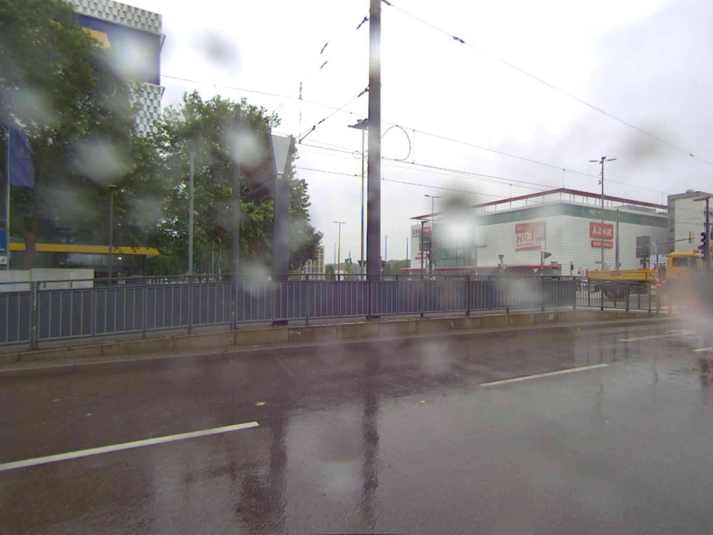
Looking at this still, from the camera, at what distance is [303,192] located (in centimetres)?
3979

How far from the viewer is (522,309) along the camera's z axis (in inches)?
458

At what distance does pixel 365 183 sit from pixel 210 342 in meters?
4.57

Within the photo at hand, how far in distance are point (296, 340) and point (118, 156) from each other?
2688cm

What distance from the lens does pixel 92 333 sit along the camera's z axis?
6793 mm

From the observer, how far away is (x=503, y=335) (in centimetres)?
998

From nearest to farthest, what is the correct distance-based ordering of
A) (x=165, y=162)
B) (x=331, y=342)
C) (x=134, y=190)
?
(x=331, y=342)
(x=134, y=190)
(x=165, y=162)

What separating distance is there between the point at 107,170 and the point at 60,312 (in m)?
29.8

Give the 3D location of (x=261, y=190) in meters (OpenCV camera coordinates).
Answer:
(-2.01, -1.56, 9.32)

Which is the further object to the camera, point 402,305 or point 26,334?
point 402,305

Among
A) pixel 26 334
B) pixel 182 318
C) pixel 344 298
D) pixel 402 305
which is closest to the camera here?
pixel 26 334

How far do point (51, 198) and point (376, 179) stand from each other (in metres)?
37.1

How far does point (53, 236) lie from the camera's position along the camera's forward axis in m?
47.5

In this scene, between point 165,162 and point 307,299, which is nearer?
point 307,299

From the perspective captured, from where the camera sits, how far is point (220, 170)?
4338cm

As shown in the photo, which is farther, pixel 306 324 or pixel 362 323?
pixel 362 323

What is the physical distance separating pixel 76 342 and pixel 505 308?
372 inches

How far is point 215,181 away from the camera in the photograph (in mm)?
34811

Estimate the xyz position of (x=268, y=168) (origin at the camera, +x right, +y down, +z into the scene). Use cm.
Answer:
(-174, -188, 873)

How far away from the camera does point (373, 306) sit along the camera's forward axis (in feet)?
30.7

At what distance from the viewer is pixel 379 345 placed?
8632 mm

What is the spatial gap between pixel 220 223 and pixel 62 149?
1130cm

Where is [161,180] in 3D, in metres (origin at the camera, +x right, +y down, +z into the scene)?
(-14.36, -6.17, 32.66)
